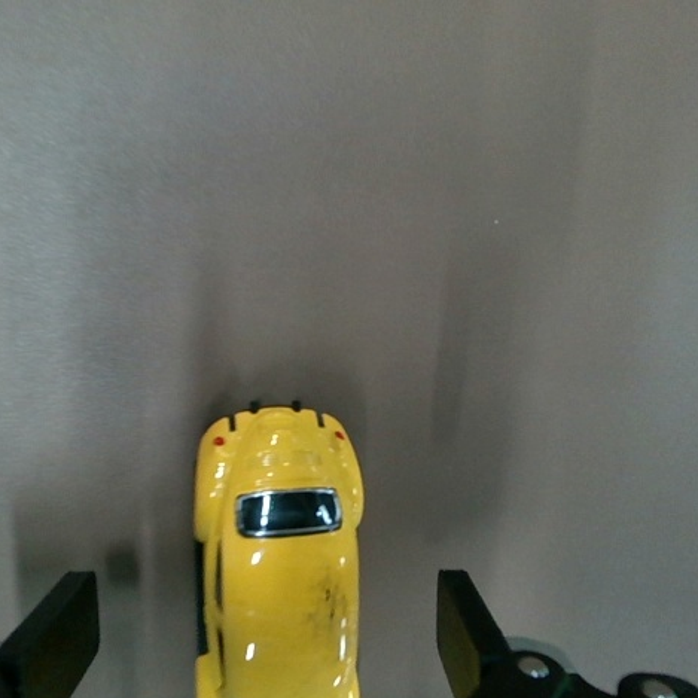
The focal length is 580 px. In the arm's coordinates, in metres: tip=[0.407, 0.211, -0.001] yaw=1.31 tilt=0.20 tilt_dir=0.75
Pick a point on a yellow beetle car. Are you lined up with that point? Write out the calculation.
Yellow beetle car: pixel (279, 487)
Going straight down, the gripper lands at: (269, 581)
Error right in the picture: about 0.001 m
Error up in the picture: about 0.041 m
Picture right, in the arm's axes = (cos(yaw), sin(yaw)) = (cos(1.31), sin(1.31)) = (0.258, 0.966)
Picture up, in the arm's axes = (-sin(yaw), cos(yaw)) = (-0.966, 0.258)
Move = error right * picture right + error up * picture up = 0.001 * (0.258, 0.966) + 0.041 * (-0.966, 0.258) = (-0.039, 0.012) m
New position = tip + move = (0.407, 0.211) + (-0.039, 0.012) = (0.368, 0.223) m
Length of the move = sqrt((-0.039)^2 + 0.012^2) = 0.041 m
Lined up (within 0.02 m)? 0.041 >= 0.02, so no
